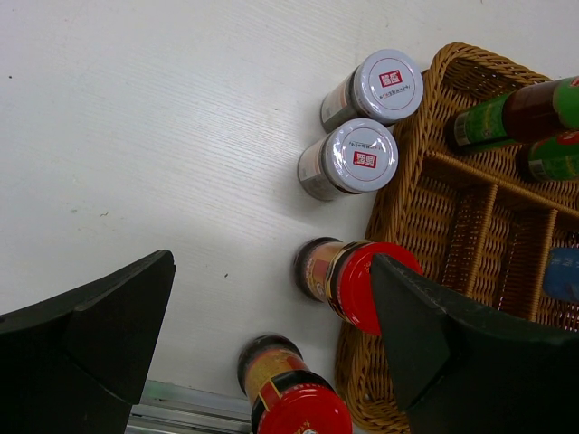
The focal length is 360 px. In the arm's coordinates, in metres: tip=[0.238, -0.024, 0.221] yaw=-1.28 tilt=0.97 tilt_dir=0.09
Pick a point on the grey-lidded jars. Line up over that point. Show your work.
Grey-lidded jars: at (359, 155)
Spot straight below the gripper: (219, 248)
Gap right in the image ≈ 0.102 m
Gap up in the image ≈ 0.077 m
Image right, in the arm's axes = (cos(yaw), sin(yaw)) = (cos(-1.28), sin(-1.28)) = (0.287, -0.958)
Image up, in the arm's axes = (-sin(yaw), cos(yaw)) = (0.958, 0.287)
Move = gap right * image right + gap up * image up = 0.102 * (0.287, -0.958) + 0.077 * (0.958, 0.287) = (0.103, -0.076) m
Goal = tip + move = (0.238, -0.024) + (0.103, -0.076) = (0.341, -0.100) m
Length of the move = sqrt(0.103^2 + (-0.076)^2) = 0.128 m
Lined up before moving (within 0.02 m)? 0.128 >= 0.02, so no
